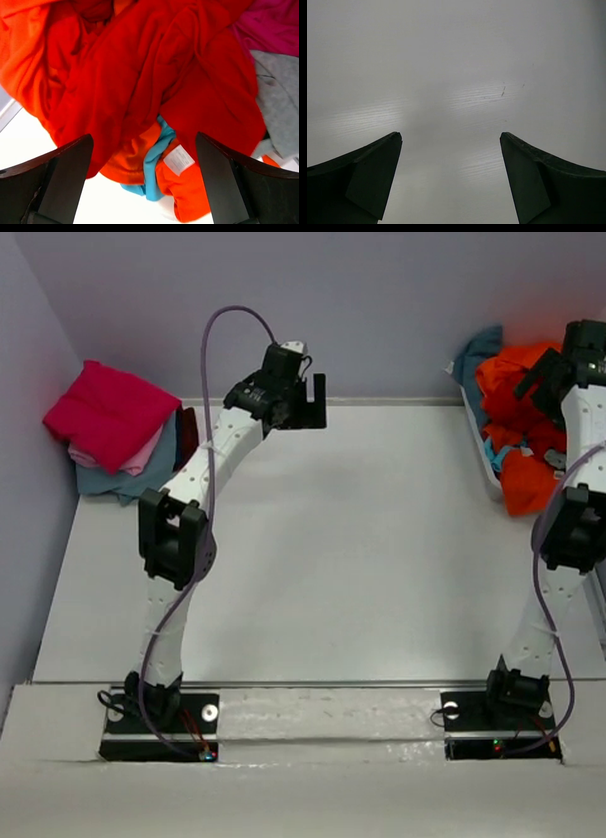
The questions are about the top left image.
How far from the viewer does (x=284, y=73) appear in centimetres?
17.2

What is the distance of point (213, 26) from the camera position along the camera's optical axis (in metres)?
0.180

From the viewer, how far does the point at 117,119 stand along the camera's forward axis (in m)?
0.185

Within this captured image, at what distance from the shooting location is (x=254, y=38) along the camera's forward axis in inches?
6.94

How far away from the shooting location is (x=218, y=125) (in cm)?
17.8

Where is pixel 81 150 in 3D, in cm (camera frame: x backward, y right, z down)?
(-12.4, -4.6, 2.5)

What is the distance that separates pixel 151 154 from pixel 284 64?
167 mm

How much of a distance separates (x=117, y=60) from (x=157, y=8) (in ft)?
0.204

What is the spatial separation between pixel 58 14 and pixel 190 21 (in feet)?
0.403

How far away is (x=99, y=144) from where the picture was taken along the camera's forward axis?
0.185 m

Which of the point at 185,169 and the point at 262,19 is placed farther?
the point at 185,169

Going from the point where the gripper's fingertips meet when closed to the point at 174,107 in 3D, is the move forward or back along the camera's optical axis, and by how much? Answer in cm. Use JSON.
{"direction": "forward", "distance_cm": 4.0}

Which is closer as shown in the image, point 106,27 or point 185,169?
point 106,27

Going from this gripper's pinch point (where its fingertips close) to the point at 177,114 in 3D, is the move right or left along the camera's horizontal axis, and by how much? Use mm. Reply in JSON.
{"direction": "right", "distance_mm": 33}

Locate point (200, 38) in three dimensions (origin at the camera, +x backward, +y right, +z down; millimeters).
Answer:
(-178, 48, -72)

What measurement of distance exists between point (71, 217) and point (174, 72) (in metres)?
0.143

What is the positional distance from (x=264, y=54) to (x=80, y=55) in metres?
0.175

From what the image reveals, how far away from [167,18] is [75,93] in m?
0.113

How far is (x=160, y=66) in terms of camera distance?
17.7 centimetres

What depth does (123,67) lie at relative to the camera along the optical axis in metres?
0.173

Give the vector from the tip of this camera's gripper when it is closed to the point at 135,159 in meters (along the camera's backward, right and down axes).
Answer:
(-0.072, -0.013, 0.035)

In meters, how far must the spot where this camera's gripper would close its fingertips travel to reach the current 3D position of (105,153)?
0.062

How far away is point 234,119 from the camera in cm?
17.5

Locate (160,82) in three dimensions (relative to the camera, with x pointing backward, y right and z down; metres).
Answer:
(-0.181, 0.010, -0.030)

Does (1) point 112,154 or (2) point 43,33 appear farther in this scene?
(1) point 112,154
